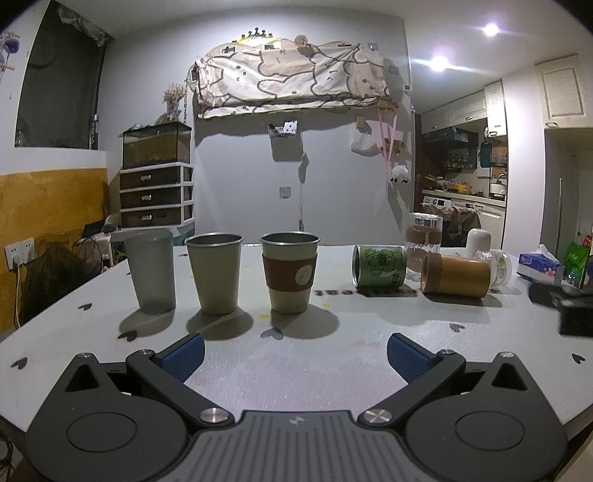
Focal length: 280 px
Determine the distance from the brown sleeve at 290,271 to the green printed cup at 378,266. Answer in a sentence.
Between the brown sleeve at 290,271 and the green printed cup at 378,266, the distance is 6.5 inches.
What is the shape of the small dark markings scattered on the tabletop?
Heart-shaped
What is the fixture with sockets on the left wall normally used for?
Supplying electrical power
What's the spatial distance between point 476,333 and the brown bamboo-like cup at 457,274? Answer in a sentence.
Taking depth into account, point 476,333 and the brown bamboo-like cup at 457,274 are 4.8 inches apart.
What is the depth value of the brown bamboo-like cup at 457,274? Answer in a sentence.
The distance from the camera to the brown bamboo-like cup at 457,274 comes out to 15.8 inches.
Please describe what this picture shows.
A two-fingered gripper faces a white table holding several upright and overturned containers, with drawers, a covered wall-mounted item and a kitchen area in the background.
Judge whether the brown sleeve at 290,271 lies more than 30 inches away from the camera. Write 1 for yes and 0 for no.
0
